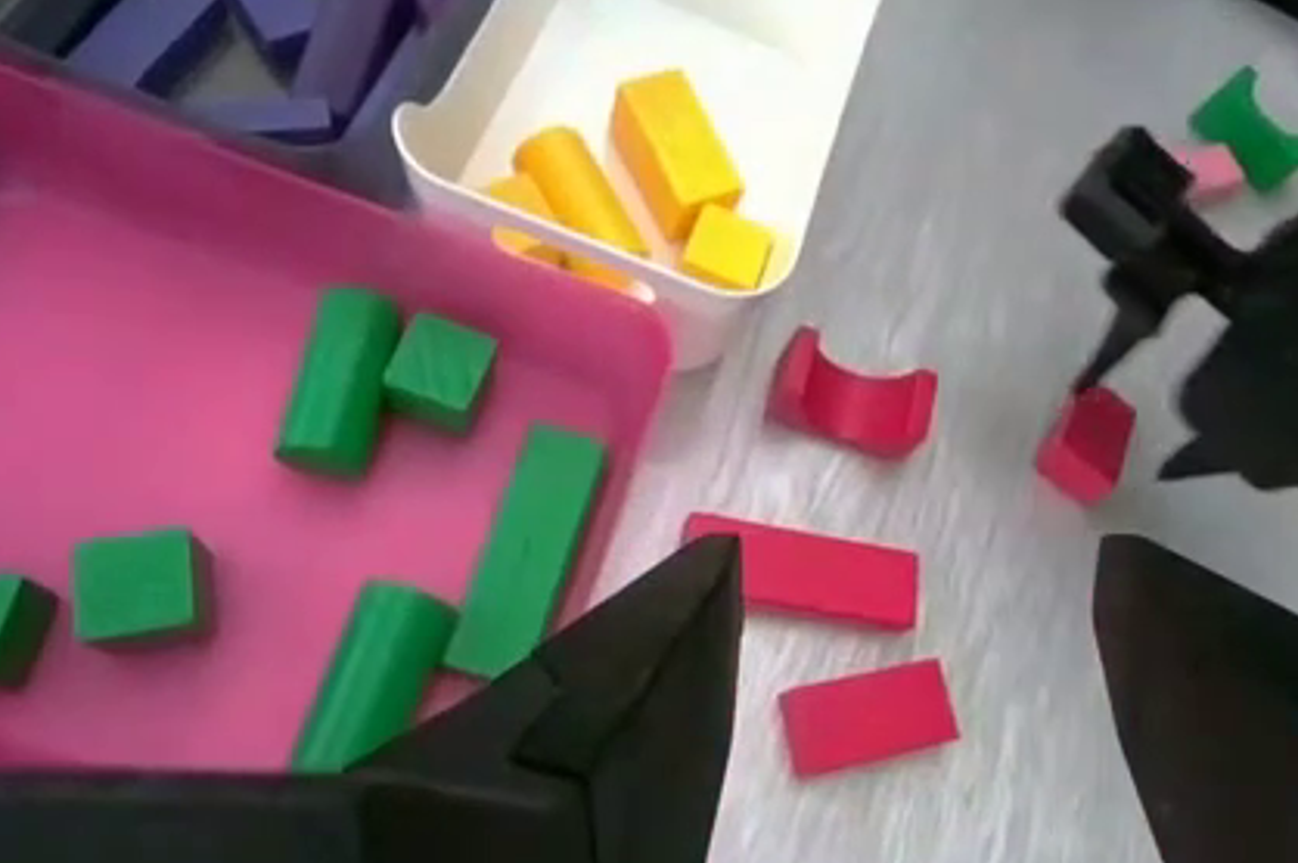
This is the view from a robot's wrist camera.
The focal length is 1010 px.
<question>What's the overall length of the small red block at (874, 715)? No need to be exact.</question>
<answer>about 6 cm</answer>
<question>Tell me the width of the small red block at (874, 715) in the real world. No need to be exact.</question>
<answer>about 3 cm</answer>
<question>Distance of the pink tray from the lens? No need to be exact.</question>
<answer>about 34 cm</answer>
